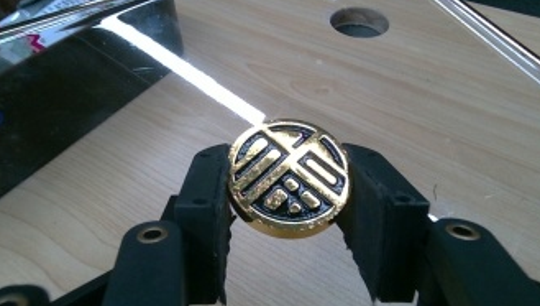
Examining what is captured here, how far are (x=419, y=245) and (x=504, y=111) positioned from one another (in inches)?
8.49

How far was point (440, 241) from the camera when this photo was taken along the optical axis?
2.61 inches

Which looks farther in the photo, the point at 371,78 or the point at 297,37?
the point at 297,37

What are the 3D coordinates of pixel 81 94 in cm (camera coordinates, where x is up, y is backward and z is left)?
(3.5, -21.0, 11.4)

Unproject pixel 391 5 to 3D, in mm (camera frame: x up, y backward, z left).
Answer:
(135, -330, -111)

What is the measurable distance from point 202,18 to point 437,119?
0.694 feet

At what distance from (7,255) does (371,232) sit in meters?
0.186

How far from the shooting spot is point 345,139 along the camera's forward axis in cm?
22.5

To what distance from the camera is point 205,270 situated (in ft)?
0.238

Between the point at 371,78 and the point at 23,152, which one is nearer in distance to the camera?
the point at 23,152

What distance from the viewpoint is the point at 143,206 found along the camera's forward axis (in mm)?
194

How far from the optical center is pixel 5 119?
17.8 centimetres

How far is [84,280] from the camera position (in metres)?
0.168

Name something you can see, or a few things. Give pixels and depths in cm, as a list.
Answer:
- lid [155, 97]: 24.9 cm

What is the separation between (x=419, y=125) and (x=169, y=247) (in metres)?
0.208

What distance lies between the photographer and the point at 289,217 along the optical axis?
0.087 metres

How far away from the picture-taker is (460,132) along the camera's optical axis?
230mm
